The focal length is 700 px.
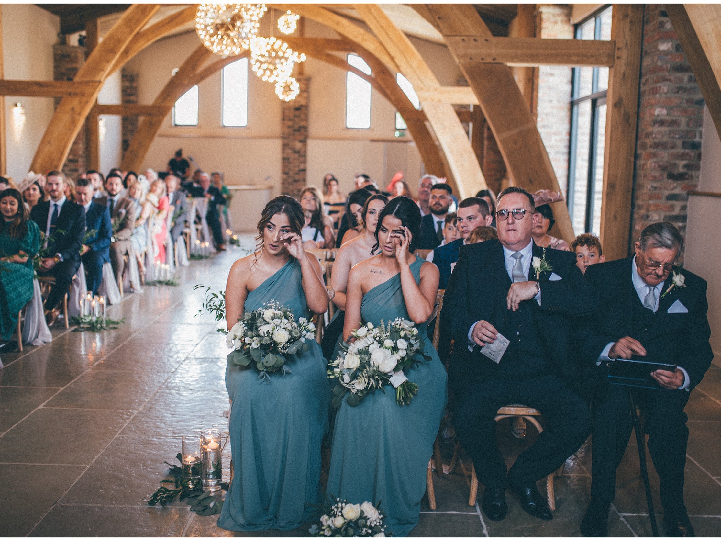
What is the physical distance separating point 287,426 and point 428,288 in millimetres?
901

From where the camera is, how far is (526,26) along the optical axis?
10.3 m

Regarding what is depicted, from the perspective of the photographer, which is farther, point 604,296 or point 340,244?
point 340,244

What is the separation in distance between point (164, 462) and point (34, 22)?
1219cm

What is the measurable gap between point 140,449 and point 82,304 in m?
3.49

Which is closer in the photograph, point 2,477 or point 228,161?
point 2,477

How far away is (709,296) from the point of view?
17.9 ft

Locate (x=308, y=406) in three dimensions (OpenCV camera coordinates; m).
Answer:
(-0.22, 0.58, 2.97)

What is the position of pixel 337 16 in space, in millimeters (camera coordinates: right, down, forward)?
(-369, -4036, 11129)

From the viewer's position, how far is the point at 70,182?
8.60m

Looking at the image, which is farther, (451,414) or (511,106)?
(511,106)

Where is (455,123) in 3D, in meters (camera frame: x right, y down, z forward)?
(1.25, -1.94, 9.27)

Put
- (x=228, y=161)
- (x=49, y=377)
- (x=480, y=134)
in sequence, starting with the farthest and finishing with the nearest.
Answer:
(x=228, y=161) > (x=480, y=134) > (x=49, y=377)

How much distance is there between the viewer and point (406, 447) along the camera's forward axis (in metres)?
2.87

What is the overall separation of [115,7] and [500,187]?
8546mm

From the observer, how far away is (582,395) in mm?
3189

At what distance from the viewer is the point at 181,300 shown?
26.6 feet

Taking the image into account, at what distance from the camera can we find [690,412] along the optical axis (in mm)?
4401

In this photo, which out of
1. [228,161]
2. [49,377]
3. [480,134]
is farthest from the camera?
[228,161]

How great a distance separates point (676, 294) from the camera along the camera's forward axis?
10.3 ft

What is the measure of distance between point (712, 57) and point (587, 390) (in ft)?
5.02

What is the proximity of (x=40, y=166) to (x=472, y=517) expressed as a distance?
835 centimetres

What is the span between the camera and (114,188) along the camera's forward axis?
8388mm
